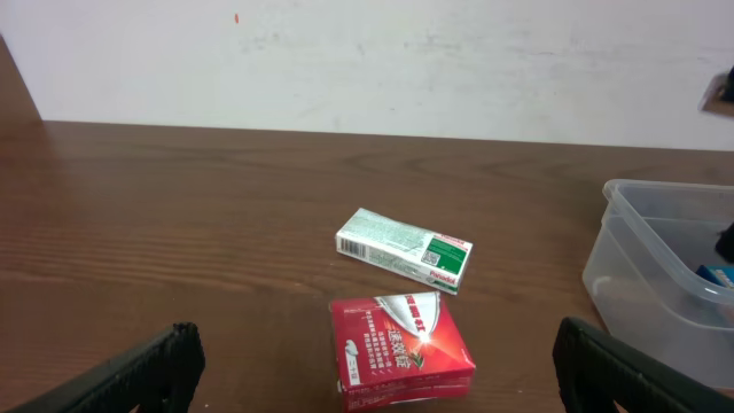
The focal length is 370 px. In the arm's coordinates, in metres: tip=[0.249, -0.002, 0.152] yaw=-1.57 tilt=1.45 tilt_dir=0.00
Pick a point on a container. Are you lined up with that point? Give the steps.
Container: pixel (666, 311)
Going straight down, the gripper lands: below the picture
Offset right in the picture ≈ 0.194 m
Offset up in the picture ≈ 0.099 m
Picture right, in the arm's axes = (cos(yaw), sin(yaw)) = (cos(-1.57), sin(-1.57)) = (0.001, -1.000)
Picture up, in the arm's axes = (-sin(yaw), cos(yaw)) = (1.000, 0.001)
Move = offset right × picture right + offset up × picture up = 0.194 × (0.001, -1.000) + 0.099 × (1.000, 0.001) = (0.099, -0.194) m
Target = tip + move = (0.249, -0.002) + (0.099, -0.194) = (0.348, -0.196) m
Distance to move = √(0.099² + (-0.194)²) = 0.218 m
Lined up (within 0.02 m)? 0.218 ≥ 0.02, so no
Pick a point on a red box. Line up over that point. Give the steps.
Red box: pixel (404, 359)
Going straight down, the gripper lands: below the picture
Offset right in the picture ≈ 0.029 m
Offset up in the picture ≈ 0.081 m
Picture right, in the arm's axes = (cos(yaw), sin(yaw)) = (cos(-1.57), sin(-1.57)) = (0.001, -1.000)
Picture up, in the arm's axes = (-sin(yaw), cos(yaw)) = (1.000, 0.001)
Move = offset right × picture right + offset up × picture up = 0.029 × (0.001, -1.000) + 0.081 × (1.000, 0.001) = (0.081, -0.029) m
Target = tip + move = (0.249, -0.002) + (0.081, -0.029) = (0.330, -0.031) m
Distance to move = √(0.081² + (-0.029)²) = 0.086 m
Lined up to begin with (within 0.02 m)? 0.086 ≥ 0.02, so no
